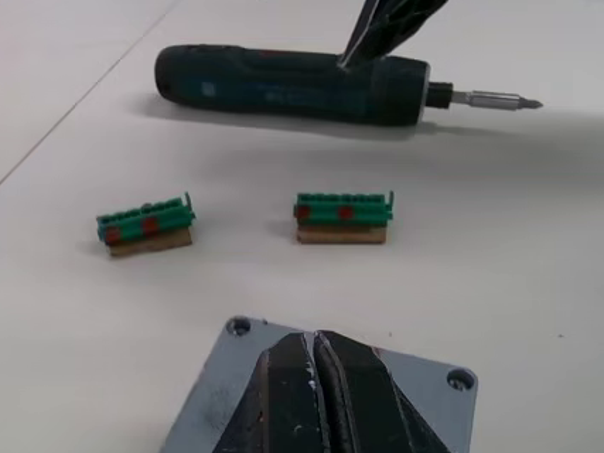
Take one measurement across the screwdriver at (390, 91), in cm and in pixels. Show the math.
Physical size ≈ 23.2 cm
Opposite edges: (156, 75), (536, 101)
Size in the image = sqrt((536 - 156)^2 + (101 - 75)^2) = 381 px
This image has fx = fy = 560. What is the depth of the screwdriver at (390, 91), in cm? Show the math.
Distance from the camera = focal length * physical size / size in the image = 560 * 23.2 / 381 = 34.1 cm
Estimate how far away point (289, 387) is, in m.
0.072
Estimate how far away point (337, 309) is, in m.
0.243
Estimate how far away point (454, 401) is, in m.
0.144
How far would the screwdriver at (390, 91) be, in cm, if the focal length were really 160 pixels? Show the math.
Distance from the camera = focal length * physical size / size in the image = 160 * 23.2 / 381 = 9.7 cm
